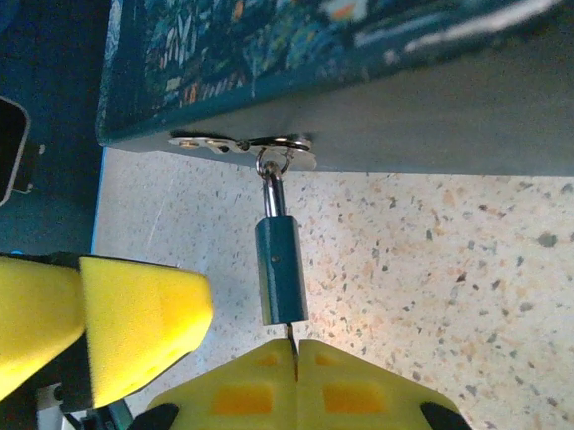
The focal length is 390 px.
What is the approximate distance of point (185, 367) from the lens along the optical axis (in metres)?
0.246

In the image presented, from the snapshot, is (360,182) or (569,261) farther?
(360,182)

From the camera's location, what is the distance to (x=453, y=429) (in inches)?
2.21

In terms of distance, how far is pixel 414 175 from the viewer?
0.119 m

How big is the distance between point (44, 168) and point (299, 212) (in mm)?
560

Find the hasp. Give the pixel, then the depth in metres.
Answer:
(241, 144), 0.095 metres

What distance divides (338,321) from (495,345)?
5.6 centimetres

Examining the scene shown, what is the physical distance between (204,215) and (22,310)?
165 millimetres

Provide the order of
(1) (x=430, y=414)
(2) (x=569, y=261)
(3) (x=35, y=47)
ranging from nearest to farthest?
(1) (x=430, y=414) < (2) (x=569, y=261) < (3) (x=35, y=47)

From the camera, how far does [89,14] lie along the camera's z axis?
0.597m

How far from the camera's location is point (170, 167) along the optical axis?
1.015 feet

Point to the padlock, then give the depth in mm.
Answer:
(281, 267), 89 mm

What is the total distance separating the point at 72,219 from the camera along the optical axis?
60.8 centimetres

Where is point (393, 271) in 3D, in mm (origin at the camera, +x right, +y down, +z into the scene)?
(34, 18, 122)

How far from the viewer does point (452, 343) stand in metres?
0.103

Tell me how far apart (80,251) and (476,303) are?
641mm

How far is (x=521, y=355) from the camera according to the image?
0.293 ft

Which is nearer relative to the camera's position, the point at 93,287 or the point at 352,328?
the point at 93,287

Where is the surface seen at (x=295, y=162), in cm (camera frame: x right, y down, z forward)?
(0.2, -1.4, 10.2)
